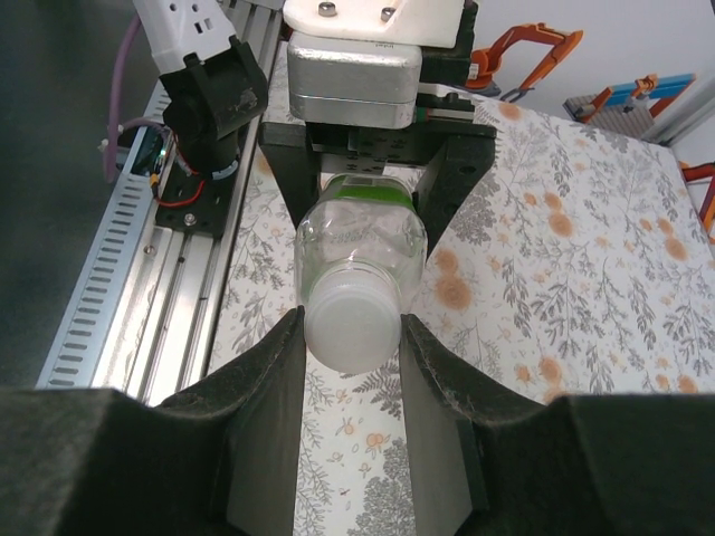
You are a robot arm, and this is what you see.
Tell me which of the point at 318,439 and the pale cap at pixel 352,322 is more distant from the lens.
The point at 318,439
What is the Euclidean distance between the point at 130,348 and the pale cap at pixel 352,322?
About 332 mm
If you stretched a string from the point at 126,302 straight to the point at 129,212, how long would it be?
About 101 mm
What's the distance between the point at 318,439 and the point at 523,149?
About 523 mm
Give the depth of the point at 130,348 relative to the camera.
About 398 mm
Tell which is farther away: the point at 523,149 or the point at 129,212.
The point at 523,149
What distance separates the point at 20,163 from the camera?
About 452 mm
